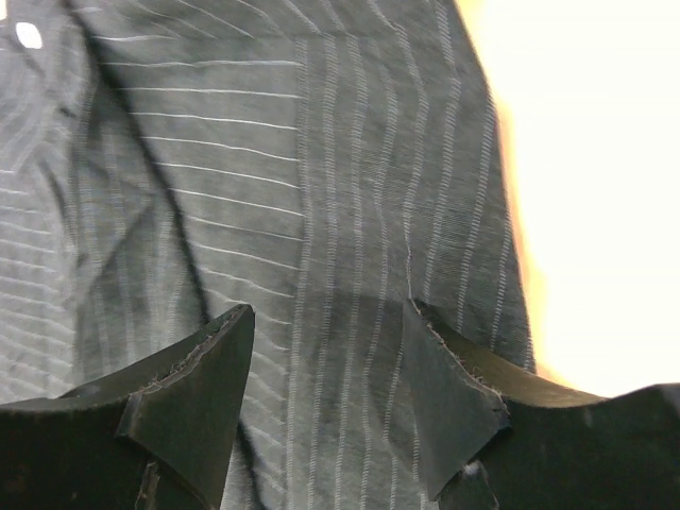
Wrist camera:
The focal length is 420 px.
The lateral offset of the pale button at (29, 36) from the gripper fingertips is 6.0 inches left.
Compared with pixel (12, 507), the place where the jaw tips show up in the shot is higher.
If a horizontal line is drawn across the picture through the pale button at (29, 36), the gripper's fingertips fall below it.
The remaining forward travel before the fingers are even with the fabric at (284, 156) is 2.1 inches.
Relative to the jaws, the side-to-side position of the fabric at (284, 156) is 0.7 inches left.
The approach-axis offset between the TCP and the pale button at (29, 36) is 5.5 inches.
